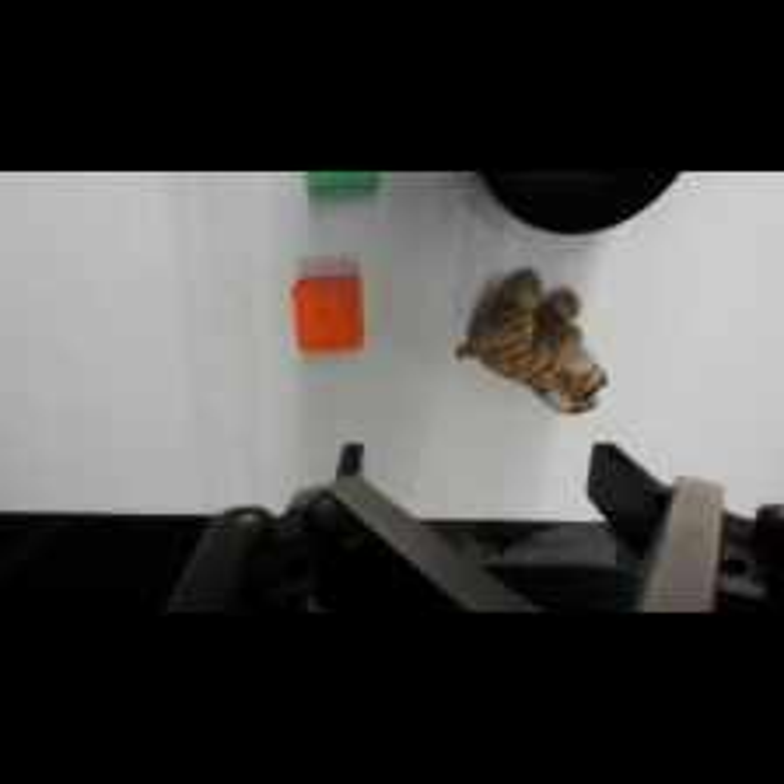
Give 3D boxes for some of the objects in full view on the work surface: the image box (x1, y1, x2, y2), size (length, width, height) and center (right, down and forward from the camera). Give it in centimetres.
- tiger plush toy: [458, 270, 609, 413]; [12.8, 9.4, 7.4]; [14.2, -4.5, 38.8] cm
- orange block: [294, 276, 364, 354]; [6.0, 5.6, 5.3]; [-5.4, -7.3, 38.0] cm

